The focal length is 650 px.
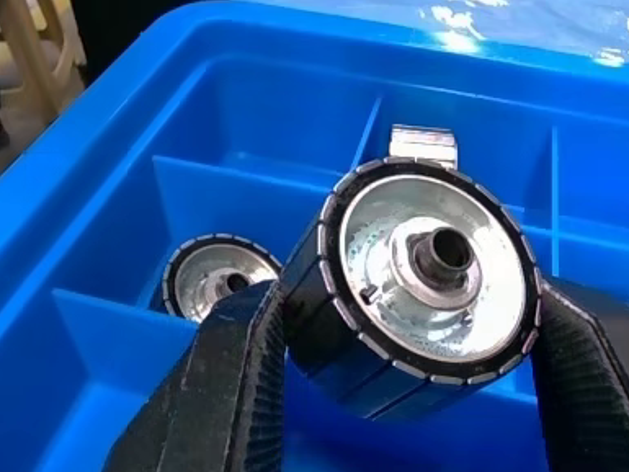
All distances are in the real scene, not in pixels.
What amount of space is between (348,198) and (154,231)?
0.301 feet

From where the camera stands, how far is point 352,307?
0.270 feet

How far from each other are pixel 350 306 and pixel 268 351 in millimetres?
12

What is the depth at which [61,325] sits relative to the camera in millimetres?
139

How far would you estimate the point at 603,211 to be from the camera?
189 millimetres

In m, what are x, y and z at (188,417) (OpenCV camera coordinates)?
(-0.013, 0.019, 0.067)

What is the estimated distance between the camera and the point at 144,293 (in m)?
0.169

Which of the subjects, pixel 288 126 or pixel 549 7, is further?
pixel 549 7

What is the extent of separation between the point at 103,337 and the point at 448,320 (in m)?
0.084

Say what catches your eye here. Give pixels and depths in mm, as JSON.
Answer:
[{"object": "roller", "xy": [419, 280], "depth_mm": 86}]

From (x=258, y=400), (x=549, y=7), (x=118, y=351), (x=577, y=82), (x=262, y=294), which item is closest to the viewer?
(x=258, y=400)

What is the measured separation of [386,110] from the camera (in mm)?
188

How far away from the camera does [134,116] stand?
0.166 metres

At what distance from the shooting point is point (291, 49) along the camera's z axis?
0.612ft

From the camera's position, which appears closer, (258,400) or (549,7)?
(258,400)

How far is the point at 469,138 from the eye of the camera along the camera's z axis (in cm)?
18.7

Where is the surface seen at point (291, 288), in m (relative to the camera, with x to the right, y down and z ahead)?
(-0.003, 0.008, 0.094)

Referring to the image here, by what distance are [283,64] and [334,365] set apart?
12.2cm
